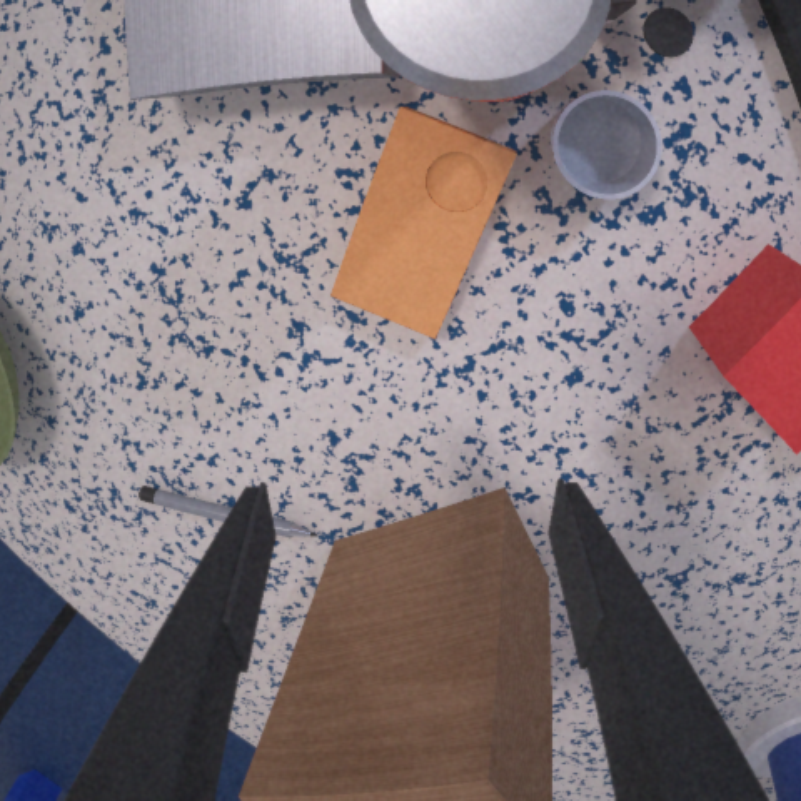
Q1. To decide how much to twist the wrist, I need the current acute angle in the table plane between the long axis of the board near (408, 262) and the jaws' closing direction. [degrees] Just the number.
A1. 68

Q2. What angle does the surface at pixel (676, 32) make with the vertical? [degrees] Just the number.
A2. 90

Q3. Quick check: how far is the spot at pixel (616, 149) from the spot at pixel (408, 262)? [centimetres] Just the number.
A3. 9.6

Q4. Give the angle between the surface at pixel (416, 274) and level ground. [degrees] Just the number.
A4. 0

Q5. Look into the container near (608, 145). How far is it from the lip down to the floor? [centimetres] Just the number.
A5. 2.4

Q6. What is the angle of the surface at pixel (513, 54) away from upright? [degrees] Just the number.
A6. 90

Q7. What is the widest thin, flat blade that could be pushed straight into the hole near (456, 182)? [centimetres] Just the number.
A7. 2.4

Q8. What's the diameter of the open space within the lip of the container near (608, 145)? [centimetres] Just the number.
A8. 3.6

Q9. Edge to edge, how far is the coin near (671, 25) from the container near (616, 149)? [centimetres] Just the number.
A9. 2.6

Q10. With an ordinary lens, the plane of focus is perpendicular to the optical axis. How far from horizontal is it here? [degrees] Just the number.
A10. 29

